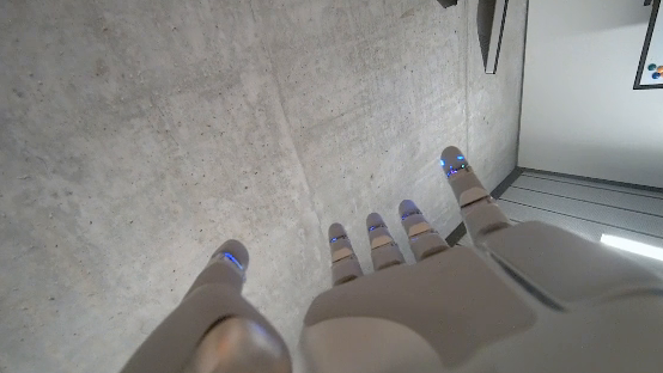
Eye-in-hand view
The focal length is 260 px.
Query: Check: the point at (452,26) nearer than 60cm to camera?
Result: no
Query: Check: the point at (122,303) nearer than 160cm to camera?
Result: yes
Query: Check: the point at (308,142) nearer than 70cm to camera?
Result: no
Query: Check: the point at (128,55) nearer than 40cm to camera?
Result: no
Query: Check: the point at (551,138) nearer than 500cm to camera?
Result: yes
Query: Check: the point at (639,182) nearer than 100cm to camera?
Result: no
